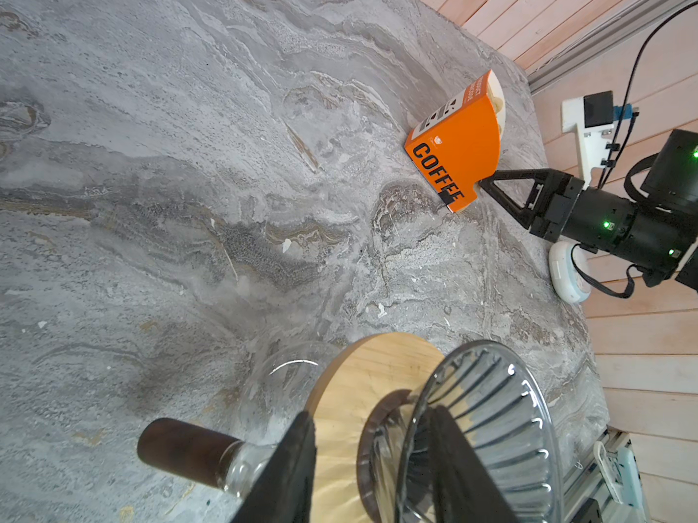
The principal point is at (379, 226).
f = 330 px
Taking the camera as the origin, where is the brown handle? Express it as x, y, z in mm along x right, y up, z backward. (-94, -97, -166)
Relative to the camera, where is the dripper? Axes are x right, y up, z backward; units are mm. (66, -84, -174)
